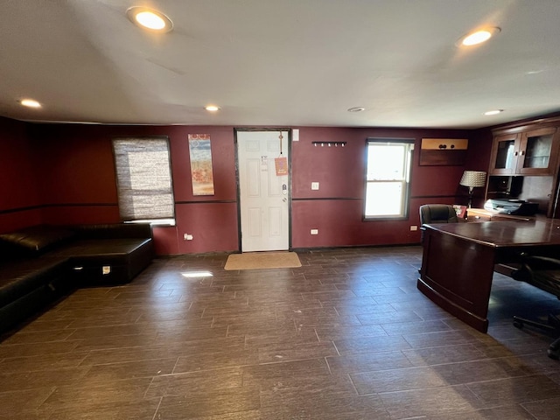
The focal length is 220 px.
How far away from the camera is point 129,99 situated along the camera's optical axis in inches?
94.0

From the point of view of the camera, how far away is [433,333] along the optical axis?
2.00 m

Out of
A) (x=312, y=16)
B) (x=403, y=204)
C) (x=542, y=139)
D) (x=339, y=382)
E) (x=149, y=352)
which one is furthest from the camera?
(x=403, y=204)

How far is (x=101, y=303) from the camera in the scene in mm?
2537

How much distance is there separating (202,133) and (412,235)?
451 centimetres

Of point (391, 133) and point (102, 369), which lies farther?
point (391, 133)

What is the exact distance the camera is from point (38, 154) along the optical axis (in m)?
3.53

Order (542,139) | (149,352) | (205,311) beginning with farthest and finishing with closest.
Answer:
1. (542,139)
2. (205,311)
3. (149,352)

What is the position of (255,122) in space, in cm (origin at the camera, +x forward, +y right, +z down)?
(364, -40, -145)

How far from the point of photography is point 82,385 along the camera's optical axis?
153 cm

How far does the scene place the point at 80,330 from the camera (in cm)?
208

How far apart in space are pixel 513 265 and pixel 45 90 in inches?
224

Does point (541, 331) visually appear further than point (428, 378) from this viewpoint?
Yes

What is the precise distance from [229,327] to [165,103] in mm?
2549

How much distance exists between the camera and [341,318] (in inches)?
87.8

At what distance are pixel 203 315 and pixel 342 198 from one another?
10.2 feet

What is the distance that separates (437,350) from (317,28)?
2.50 metres

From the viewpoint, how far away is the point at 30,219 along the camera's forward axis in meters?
3.41

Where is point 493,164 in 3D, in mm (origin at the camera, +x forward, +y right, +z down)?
(3719, 3624, -763)

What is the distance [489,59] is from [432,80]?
16.3 inches

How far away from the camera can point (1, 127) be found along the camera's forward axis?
3.01m

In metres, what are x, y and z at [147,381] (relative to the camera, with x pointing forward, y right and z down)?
(1.56, -0.94, 1.21)
